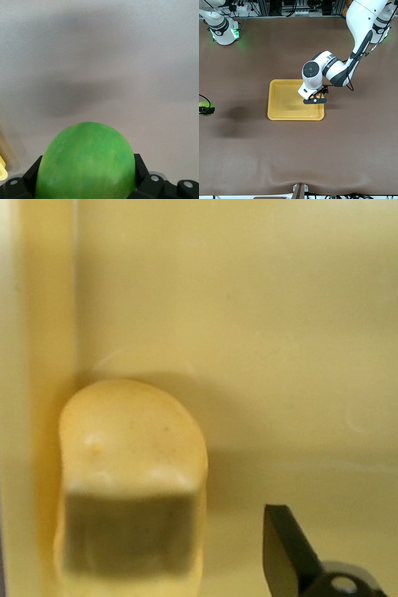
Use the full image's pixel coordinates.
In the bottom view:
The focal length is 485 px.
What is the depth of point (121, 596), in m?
0.180
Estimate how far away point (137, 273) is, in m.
0.187
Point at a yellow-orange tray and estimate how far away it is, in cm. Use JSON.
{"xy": [323, 324], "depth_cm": 18.3}
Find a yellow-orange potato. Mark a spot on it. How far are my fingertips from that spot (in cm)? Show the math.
Where the fingertips would meet: pixel (122, 536), depth ≈ 16.4 cm
Yellow-orange potato: pixel (129, 480), depth ≈ 16.5 cm
Ahead = object depth - fingertip depth = 16.5 - 16.4 = 0.1 cm
Right of the fingertips ≈ 0.2 cm
Down from the fingertips ≈ -1.9 cm
Total distance = sqrt(ahead^2 + right^2 + down^2) = sqrt(0.1^2 + 0.2^2 + (-1.9)^2) = 1.9 cm
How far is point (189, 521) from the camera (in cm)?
18.1
